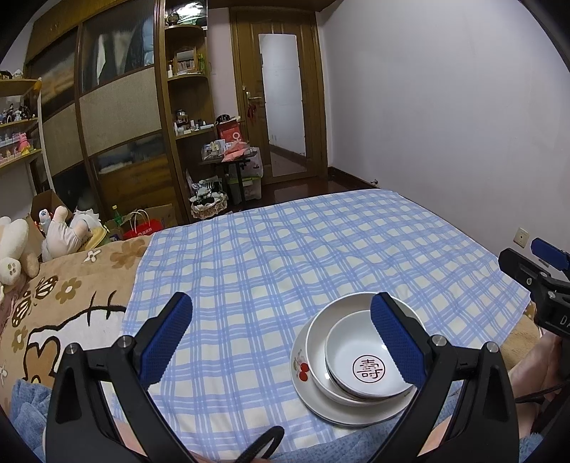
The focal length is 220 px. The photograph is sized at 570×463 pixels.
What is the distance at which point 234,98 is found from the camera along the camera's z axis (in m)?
1.77

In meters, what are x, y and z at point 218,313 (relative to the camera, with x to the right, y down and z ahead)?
(-0.110, 0.142, 0.354)

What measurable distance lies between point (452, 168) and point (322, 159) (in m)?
1.53

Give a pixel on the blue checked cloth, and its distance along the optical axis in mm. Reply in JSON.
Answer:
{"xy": [285, 256], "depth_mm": 466}

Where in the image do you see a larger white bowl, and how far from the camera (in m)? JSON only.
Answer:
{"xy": [317, 342], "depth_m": 0.242}

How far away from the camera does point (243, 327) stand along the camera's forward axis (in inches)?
12.91

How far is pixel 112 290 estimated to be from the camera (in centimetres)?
41.1

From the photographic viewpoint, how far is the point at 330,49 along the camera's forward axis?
5.412 ft

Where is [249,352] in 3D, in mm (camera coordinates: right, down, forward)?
(-48, 178, 287)

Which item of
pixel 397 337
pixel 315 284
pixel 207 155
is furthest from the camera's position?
pixel 207 155

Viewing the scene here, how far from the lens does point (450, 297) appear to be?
30.3 centimetres

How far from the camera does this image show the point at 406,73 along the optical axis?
1.03m

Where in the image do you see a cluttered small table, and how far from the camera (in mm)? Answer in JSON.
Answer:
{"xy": [228, 157], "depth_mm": 1296}

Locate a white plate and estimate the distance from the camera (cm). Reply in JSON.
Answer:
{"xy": [303, 388], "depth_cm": 22.3}

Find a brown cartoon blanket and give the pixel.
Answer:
[64,306]

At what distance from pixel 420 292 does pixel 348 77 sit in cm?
203.4

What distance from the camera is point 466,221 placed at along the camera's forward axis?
983 mm

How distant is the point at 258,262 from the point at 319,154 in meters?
2.11

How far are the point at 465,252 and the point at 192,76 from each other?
5.715 feet

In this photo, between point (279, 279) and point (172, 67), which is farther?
point (172, 67)

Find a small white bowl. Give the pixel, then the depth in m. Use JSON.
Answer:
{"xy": [360, 363], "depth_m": 0.216}

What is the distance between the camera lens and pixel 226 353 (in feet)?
0.94
